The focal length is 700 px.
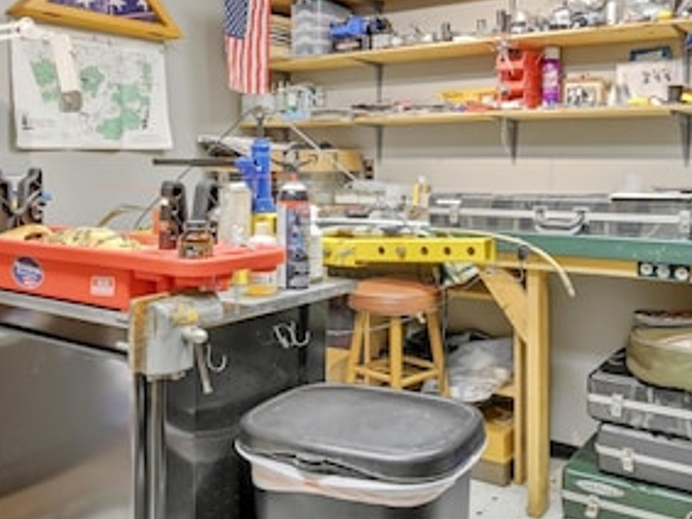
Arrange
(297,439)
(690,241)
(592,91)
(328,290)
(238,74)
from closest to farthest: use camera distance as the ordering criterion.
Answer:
1. (297,439)
2. (328,290)
3. (690,241)
4. (592,91)
5. (238,74)

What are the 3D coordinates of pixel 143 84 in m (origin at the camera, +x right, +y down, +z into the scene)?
(-1.00, -0.88, 3.44)

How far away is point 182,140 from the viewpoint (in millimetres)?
3741

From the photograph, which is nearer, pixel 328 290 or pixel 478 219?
pixel 328 290

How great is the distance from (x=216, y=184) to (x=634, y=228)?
5.27 feet

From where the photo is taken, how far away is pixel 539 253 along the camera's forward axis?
258 centimetres

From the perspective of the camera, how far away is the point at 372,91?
380 cm

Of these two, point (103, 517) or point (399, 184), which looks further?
point (399, 184)

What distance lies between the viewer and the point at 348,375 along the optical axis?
10.1ft

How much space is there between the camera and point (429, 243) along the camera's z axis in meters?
2.58

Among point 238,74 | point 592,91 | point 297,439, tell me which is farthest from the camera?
point 238,74

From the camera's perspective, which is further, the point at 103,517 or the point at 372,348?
the point at 372,348

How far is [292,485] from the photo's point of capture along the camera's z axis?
4.76 feet

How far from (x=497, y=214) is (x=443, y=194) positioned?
1.45 feet

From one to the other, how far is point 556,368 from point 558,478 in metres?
0.49

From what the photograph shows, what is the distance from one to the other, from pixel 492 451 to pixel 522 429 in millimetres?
156

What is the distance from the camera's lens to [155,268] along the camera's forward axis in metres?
1.43

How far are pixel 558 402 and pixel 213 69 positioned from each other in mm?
2498

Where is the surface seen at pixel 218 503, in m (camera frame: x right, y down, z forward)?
(-0.28, 0.52, 1.65)

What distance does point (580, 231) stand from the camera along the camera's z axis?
2.68 m

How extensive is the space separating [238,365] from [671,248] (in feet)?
5.06

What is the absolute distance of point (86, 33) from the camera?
3181 millimetres

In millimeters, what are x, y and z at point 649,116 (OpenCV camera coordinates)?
(1325, -630, 2958)
